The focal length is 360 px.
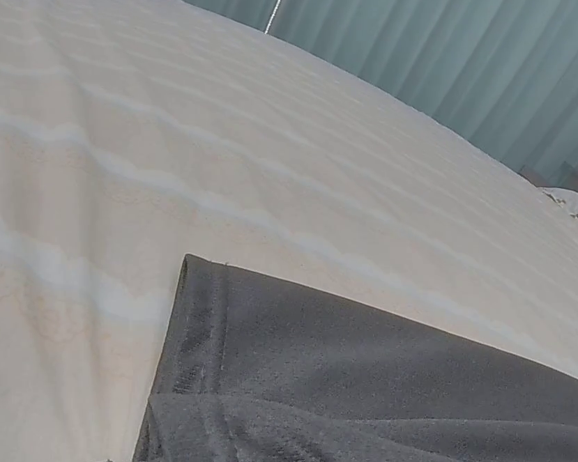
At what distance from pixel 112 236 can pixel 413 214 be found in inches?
9.41

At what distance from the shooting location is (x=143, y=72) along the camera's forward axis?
11.74 inches

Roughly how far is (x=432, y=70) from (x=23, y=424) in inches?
67.46

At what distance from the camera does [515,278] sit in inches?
12.18

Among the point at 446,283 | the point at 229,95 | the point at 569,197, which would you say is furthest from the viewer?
the point at 569,197

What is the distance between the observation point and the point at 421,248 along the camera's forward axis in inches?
9.86

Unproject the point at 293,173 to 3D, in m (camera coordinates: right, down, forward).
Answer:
(0.003, -0.040, 0.251)

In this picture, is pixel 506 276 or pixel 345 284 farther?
pixel 506 276

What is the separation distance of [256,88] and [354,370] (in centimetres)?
36.2

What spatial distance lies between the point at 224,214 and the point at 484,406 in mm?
149

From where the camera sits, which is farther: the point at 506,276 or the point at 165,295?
the point at 506,276

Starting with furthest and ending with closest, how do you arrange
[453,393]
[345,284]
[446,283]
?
[446,283], [345,284], [453,393]

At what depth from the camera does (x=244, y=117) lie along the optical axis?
0.997 ft

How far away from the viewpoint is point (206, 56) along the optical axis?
1.486 feet

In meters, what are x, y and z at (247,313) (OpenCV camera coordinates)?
(-0.015, 0.029, 0.125)

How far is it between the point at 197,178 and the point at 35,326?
11.7cm

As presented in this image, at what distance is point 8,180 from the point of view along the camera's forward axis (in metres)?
0.126

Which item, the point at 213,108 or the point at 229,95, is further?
the point at 229,95

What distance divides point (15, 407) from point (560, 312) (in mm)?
421

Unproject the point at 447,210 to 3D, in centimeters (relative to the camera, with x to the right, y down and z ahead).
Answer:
(16.3, -2.5, 36.1)

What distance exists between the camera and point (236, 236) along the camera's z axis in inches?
6.43

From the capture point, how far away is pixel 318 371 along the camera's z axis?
0.116 m

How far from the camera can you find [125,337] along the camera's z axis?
0.098 m
